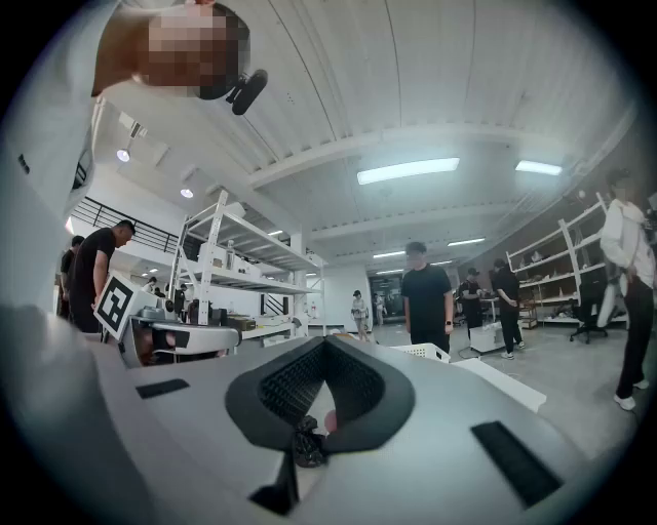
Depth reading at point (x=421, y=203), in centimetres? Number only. 269
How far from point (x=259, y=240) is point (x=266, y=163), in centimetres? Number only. 112
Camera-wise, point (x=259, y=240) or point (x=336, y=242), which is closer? point (x=259, y=240)
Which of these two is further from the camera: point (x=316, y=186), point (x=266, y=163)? point (x=316, y=186)
